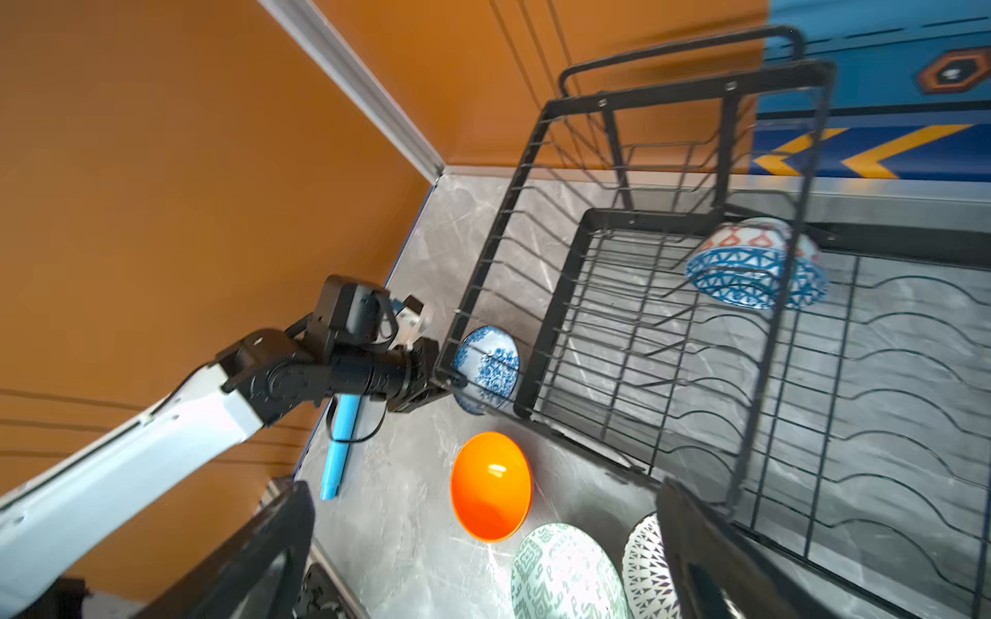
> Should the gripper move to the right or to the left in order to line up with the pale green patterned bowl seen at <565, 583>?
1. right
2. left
1.
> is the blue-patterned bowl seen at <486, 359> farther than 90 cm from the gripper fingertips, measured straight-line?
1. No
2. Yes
1.
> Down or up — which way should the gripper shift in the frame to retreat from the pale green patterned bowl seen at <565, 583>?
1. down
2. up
2.
